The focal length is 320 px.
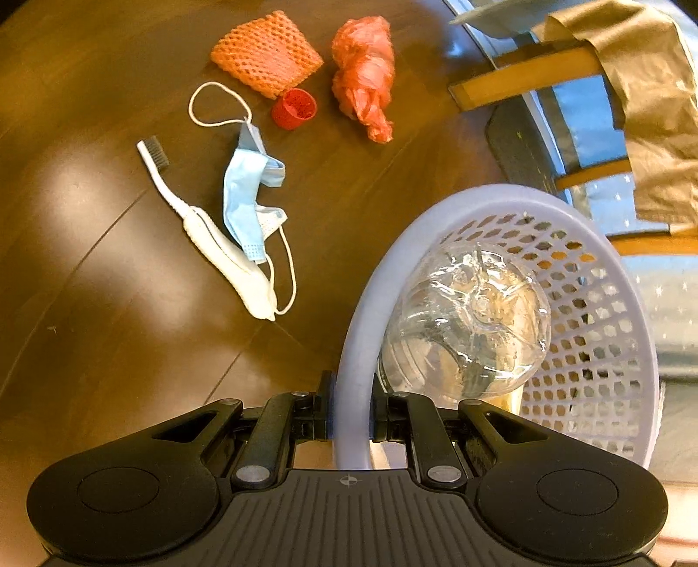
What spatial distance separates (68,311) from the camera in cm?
18.7

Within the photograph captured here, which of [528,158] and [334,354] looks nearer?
[334,354]

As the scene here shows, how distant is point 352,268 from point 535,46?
0.79 metres

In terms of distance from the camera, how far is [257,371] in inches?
10.76

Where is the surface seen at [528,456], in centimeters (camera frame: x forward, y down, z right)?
(5.5, 3.3, 3.9)

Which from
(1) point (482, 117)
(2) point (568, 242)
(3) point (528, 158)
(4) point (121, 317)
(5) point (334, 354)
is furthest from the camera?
(3) point (528, 158)

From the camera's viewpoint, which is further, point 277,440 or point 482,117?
point 482,117

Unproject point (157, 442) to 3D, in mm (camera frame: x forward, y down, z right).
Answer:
(61, 31, -38)

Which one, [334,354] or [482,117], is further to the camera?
[482,117]

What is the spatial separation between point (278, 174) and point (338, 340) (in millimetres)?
162

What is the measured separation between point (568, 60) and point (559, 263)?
0.37m

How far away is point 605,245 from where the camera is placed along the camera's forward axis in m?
0.16

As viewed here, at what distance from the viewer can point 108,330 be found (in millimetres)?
205

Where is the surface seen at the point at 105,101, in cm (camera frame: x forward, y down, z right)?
(19.5, -15.8, -18.6)

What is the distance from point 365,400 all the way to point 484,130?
1.991 ft

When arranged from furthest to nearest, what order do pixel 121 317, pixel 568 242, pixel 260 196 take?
pixel 260 196 → pixel 121 317 → pixel 568 242

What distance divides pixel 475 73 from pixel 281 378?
67.9cm

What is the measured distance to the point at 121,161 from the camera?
20.8 centimetres

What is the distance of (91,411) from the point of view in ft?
0.63

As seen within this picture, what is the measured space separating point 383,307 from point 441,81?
51.6 cm

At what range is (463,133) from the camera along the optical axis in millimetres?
482

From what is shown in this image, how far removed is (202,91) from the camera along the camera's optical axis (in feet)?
0.80

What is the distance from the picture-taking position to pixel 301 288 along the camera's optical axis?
299 mm
